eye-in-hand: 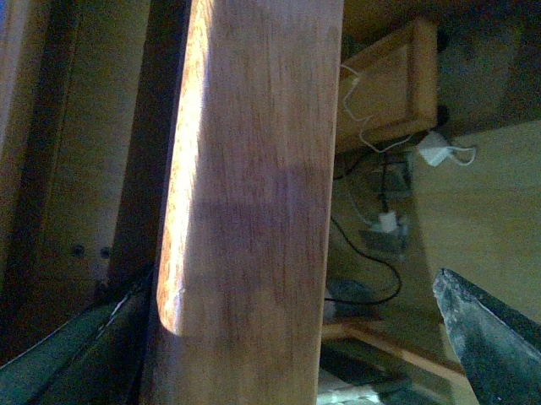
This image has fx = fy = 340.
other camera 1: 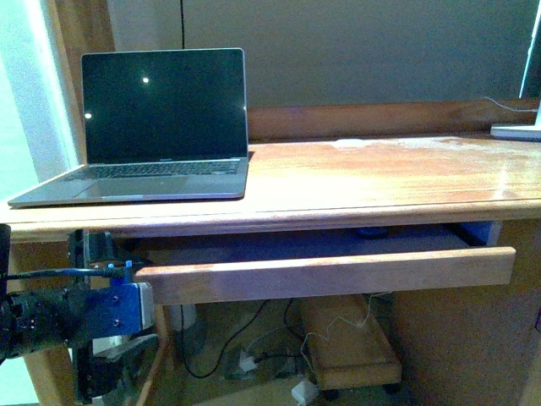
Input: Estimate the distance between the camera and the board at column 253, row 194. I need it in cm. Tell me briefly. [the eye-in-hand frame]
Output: Roughly 8.1 centimeters.
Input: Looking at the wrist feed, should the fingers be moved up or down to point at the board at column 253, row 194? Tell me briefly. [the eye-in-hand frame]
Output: Needs to go up.
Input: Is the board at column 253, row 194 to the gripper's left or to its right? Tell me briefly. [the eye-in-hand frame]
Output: The board at column 253, row 194? left.
